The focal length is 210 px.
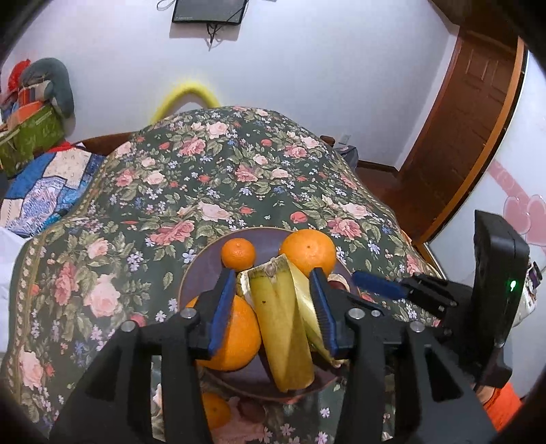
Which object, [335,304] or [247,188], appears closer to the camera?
[335,304]

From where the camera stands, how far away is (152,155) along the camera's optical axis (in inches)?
15.99

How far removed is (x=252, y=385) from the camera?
13.5cm

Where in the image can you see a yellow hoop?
(186, 99)

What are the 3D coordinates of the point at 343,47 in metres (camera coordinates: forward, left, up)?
(1.030, -0.486, 1.193)

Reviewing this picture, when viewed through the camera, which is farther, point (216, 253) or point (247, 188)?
point (247, 188)

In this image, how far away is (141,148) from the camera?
0.426 metres

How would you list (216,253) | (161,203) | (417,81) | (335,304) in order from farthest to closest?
(417,81)
(161,203)
(216,253)
(335,304)

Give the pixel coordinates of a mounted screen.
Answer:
(208, 10)

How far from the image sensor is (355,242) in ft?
0.978

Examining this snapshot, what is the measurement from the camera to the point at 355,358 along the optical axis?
0.182 ft

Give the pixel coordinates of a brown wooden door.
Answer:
(470, 102)

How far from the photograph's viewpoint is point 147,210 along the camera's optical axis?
302 millimetres

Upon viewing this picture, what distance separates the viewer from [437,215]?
1547 millimetres

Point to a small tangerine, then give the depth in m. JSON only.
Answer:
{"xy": [238, 252], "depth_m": 0.209}

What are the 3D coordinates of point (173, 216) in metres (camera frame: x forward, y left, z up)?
(0.301, 0.156, 0.007)

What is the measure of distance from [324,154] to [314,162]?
88 millimetres

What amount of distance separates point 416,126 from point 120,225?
2.436 metres

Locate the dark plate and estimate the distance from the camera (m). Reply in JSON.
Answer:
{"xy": [201, 269], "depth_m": 0.205}

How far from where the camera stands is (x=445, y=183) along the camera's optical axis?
1438mm

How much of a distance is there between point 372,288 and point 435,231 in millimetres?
1316

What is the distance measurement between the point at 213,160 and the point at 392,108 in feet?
6.045

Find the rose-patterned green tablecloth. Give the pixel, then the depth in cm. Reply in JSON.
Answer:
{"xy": [204, 178], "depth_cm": 38.5}
